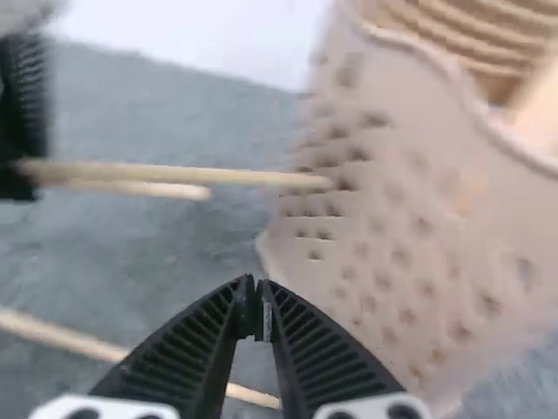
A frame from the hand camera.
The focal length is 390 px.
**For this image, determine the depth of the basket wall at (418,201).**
0.129 meters

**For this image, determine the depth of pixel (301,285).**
0.216 meters

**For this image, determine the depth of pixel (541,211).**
0.095 meters

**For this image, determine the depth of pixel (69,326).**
0.198 meters

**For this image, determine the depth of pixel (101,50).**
0.400 meters

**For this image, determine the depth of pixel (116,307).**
0.211 meters

